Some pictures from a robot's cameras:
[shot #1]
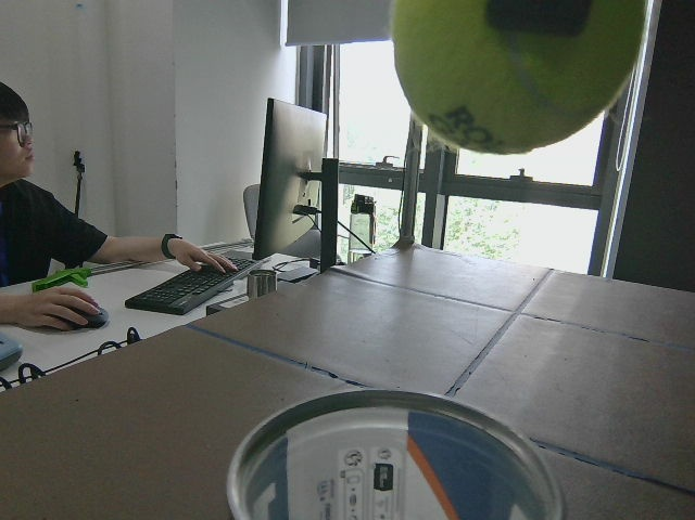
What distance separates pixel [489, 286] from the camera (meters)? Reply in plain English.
1.056m or so.

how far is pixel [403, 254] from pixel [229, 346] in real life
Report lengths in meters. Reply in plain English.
I'd say 0.704m.

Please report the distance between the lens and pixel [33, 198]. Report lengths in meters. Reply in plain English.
Approximately 1.305m.

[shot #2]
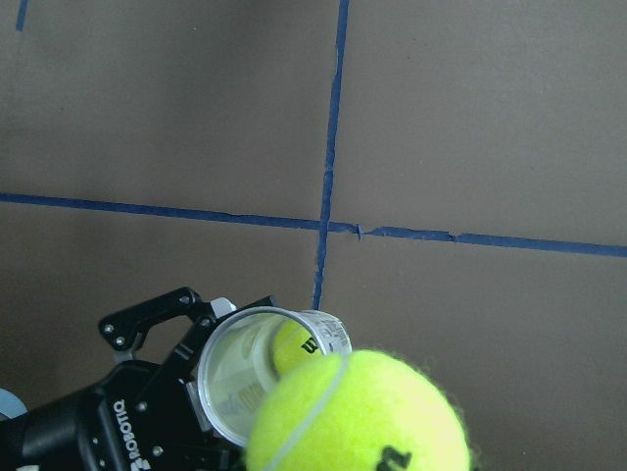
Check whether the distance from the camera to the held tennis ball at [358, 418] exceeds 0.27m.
no

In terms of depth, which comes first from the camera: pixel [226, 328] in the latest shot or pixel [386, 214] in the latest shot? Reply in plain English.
Should be pixel [226, 328] in the latest shot.

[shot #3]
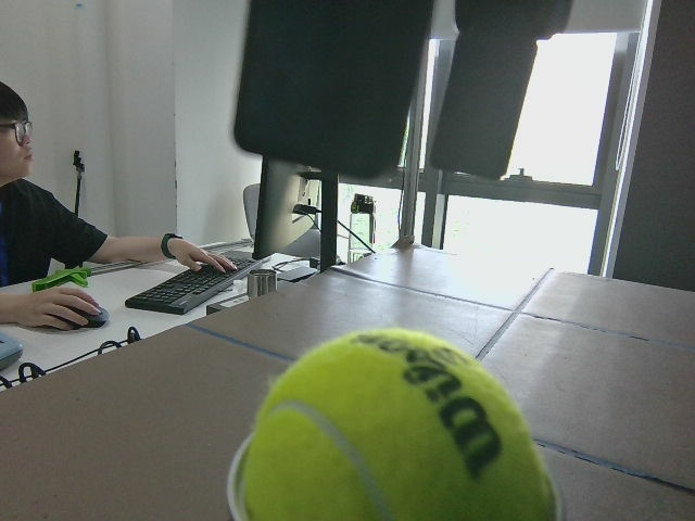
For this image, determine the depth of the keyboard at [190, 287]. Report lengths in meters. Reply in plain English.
The keyboard at [190, 287] sits about 1.201m away.

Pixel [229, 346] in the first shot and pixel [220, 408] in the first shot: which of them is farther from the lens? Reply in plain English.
Pixel [229, 346] in the first shot is deeper.

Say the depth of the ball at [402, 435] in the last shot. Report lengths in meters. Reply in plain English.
That's 0.117m.

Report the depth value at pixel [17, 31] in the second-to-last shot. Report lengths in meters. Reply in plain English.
Close to 0.552m.

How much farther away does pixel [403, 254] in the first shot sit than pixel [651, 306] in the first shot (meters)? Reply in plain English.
Roughly 0.326m farther from the camera.

